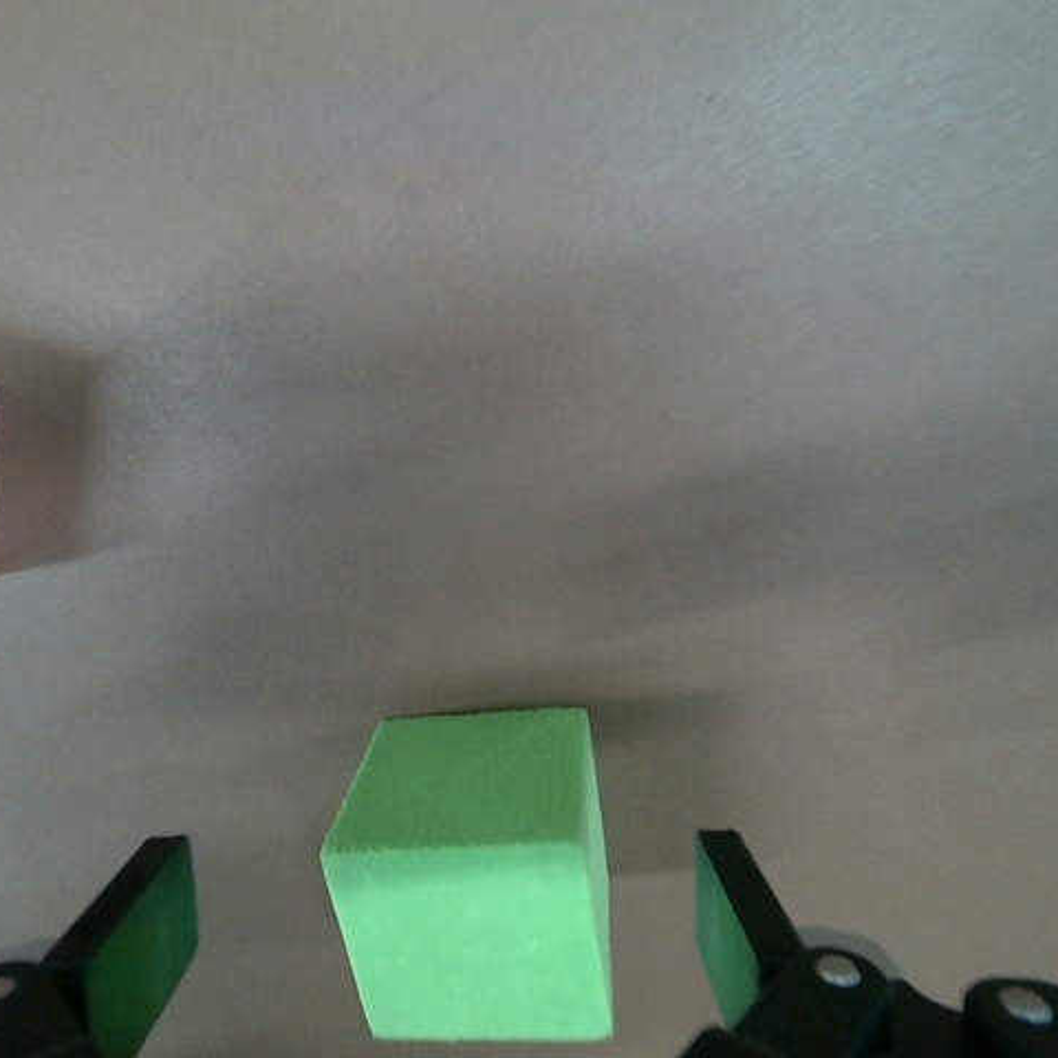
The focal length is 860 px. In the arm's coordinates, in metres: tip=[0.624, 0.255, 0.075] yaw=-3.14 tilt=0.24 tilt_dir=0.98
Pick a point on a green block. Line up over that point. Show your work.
Green block: at (466, 843)
Going straight down, the gripper lands at: (500, 657)
Offset right in the image ≈ 0.000 m
Offset up in the image ≈ -0.018 m
Image right, in the arm's axes = (cos(yaw), sin(yaw)) = (cos(-3.14), sin(-3.14)) = (-1.000, -0.002)
Image up, in the arm's axes = (-sin(yaw), cos(yaw)) = (0.002, -1.000)
Move = offset right · image right + offset up · image up = 0.000 · (-1.000, -0.002) + (-0.018) · (0.002, -1.000) = (0.000, 0.018) m
Goal = tip + move = (0.624, 0.255) + (0.000, 0.018) = (0.624, 0.273) m
Distance to move = √(0.000² + 0.018²) = 0.018 m
Lined up before the move (within 0.02 m)? 0.018 < 0.02, so yes
